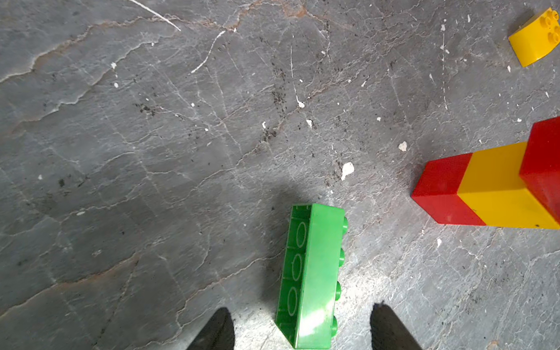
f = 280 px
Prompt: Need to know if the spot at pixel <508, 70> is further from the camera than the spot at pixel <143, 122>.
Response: Yep

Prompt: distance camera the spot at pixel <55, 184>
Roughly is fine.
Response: 5 inches

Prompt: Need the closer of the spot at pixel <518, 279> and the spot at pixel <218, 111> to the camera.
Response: The spot at pixel <218, 111>

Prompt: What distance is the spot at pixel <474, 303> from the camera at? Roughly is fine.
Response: 8 inches

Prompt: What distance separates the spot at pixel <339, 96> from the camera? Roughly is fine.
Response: 7 inches

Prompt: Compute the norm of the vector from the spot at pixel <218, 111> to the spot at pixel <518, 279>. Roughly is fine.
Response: 10 inches

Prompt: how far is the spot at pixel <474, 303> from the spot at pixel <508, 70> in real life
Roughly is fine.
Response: 8 inches

